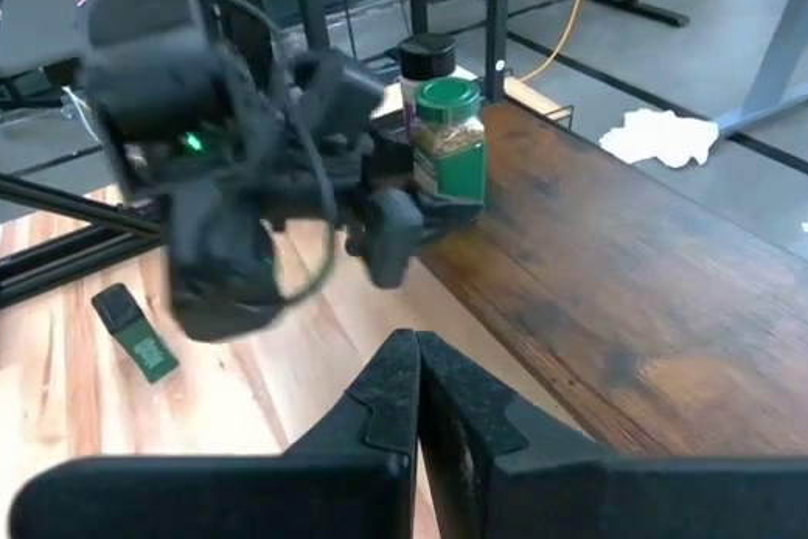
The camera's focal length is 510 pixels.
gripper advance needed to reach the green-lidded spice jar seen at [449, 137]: 10.3 in
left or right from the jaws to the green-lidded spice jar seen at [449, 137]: right
